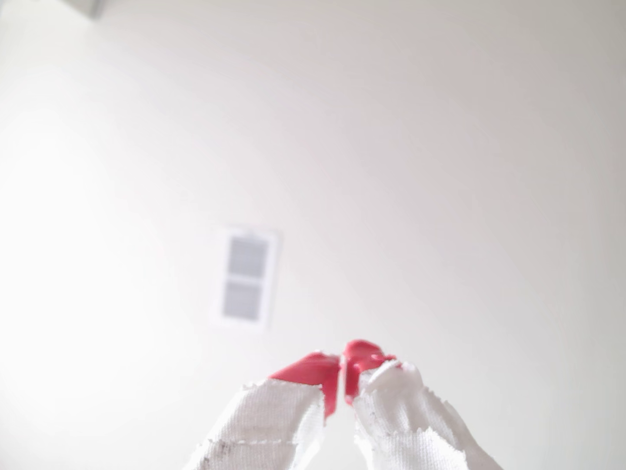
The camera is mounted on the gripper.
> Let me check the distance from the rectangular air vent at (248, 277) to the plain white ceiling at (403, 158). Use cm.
61.6 centimetres.
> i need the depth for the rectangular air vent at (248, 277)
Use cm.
170.1 centimetres.
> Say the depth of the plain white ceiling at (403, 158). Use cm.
162.9 centimetres.
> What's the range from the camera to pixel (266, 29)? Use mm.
1635 millimetres.
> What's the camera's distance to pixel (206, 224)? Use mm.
1703 millimetres.
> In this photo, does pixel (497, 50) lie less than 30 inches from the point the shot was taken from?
No.
